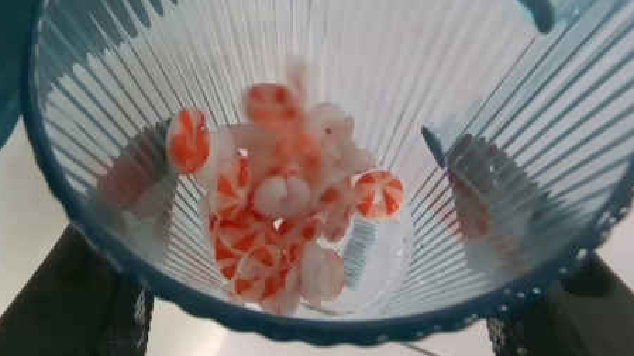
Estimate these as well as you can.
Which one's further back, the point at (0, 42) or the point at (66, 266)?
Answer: The point at (0, 42) is the farther one.
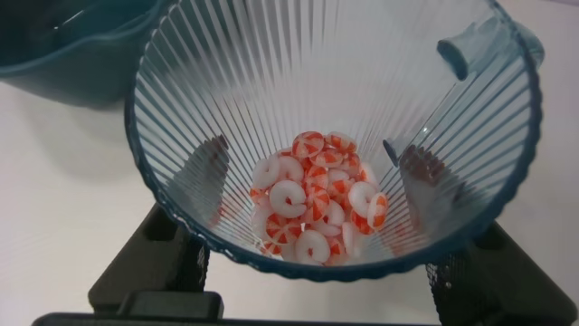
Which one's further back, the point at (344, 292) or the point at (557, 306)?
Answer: The point at (344, 292) is the farther one.
